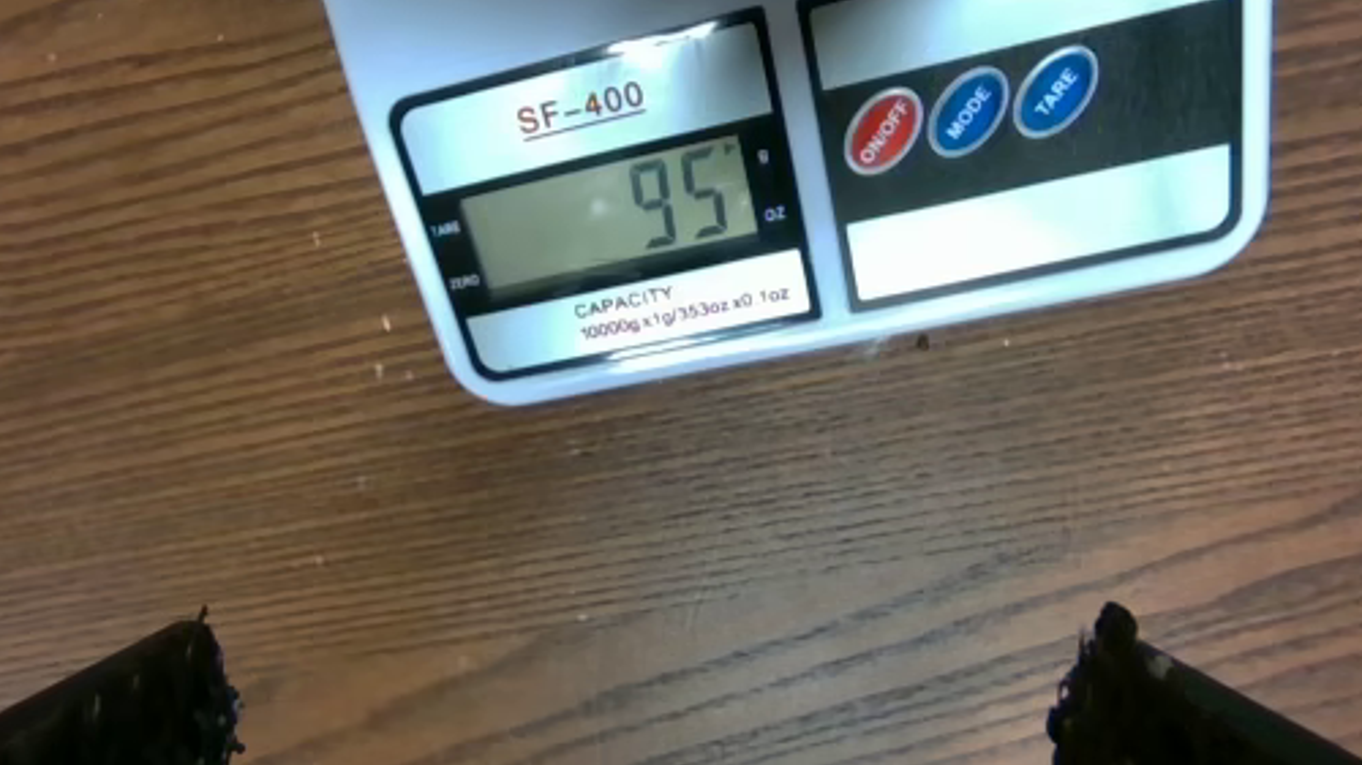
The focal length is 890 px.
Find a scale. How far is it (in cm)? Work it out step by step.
Pixel: (845, 112)
Edge pixels: (371, 149), (1267, 119)
Size in pixels = √((1267 − 371)² + (149 − 119)²) = 897 px
Real size ≈ 15.4 cm
Depth = focal length × real size ÷ size in pixels = 890 × 15.4 ÷ 897 = 15.3 cm
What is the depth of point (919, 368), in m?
0.182
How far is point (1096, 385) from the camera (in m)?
0.179
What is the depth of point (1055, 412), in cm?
18.2
